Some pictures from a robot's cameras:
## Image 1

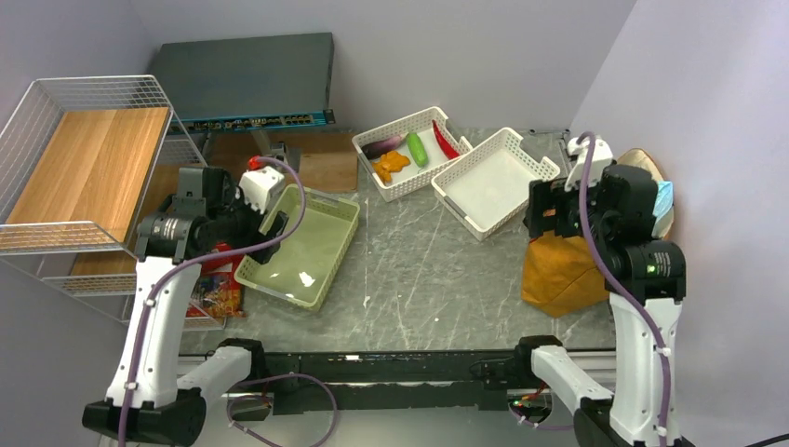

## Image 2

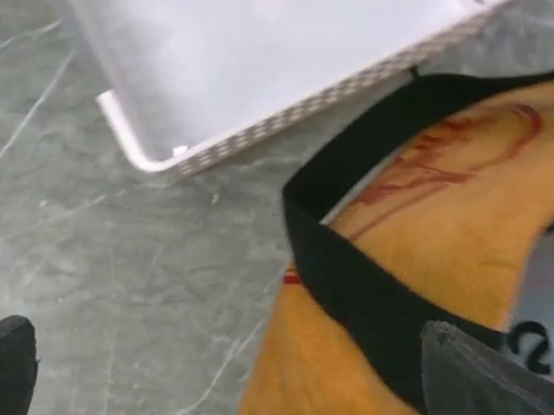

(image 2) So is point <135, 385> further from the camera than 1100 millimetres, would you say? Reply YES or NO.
NO
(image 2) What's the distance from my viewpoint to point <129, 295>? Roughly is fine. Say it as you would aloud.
four hundred seventy-nine millimetres
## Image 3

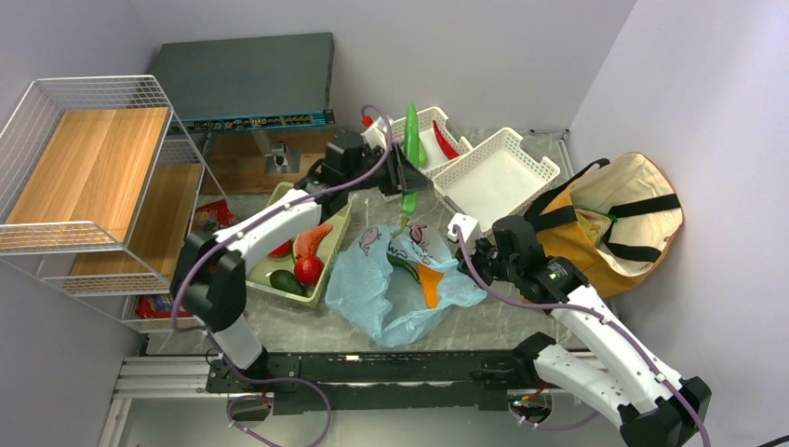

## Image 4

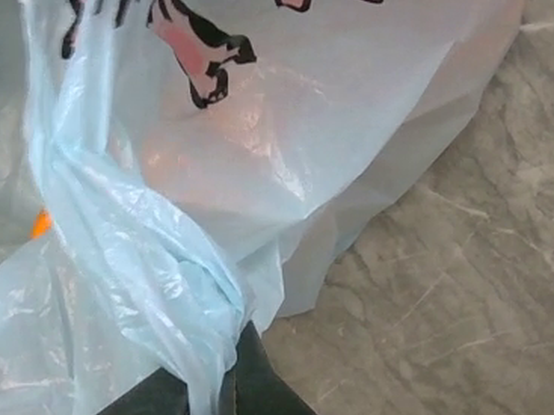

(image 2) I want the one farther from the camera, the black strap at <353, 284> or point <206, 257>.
point <206, 257>
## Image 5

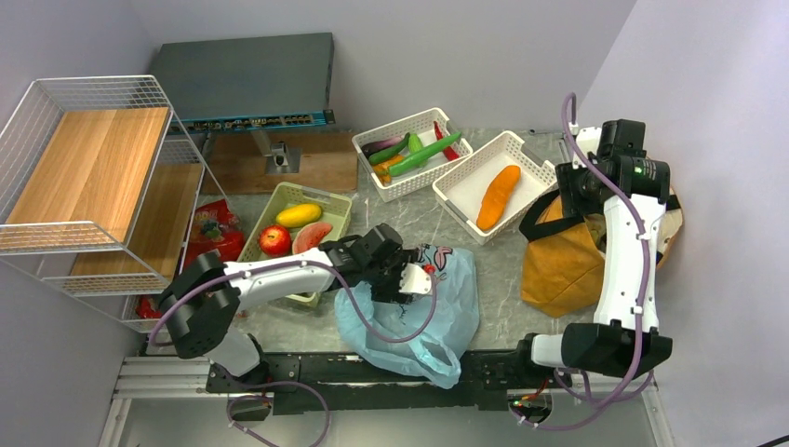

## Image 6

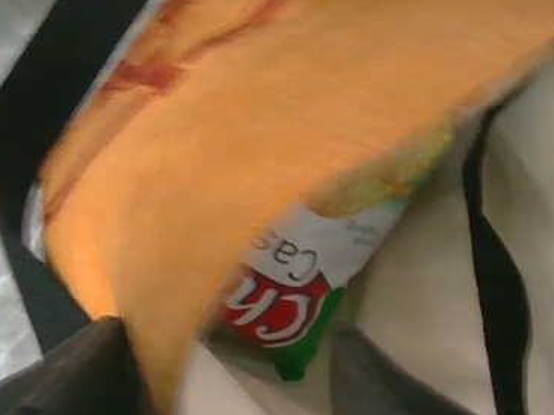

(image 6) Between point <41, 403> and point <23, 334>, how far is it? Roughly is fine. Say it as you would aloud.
three hundred fifty-three millimetres
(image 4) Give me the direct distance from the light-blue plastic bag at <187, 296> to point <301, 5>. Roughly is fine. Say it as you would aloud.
one hundred forty-five millimetres
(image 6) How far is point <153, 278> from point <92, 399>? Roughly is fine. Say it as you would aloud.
thirty millimetres
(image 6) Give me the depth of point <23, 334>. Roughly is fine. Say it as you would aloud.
four hundred eleven millimetres
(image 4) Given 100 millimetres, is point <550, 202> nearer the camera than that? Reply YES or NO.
NO
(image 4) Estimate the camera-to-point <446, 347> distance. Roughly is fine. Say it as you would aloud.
three hundred seven millimetres
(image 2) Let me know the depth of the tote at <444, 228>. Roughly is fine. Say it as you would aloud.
two hundred thirty-four millimetres
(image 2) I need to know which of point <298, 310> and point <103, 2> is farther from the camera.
point <103, 2>
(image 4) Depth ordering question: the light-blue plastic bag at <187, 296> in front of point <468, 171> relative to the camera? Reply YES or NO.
YES
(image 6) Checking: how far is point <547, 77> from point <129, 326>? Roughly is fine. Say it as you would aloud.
two hundred sixty-two millimetres
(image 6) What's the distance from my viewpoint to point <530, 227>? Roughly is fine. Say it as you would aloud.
three hundred twenty-two millimetres
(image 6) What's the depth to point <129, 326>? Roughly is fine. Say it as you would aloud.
one hundred twenty-seven millimetres
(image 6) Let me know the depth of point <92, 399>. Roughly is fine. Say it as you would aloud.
one hundred eight millimetres
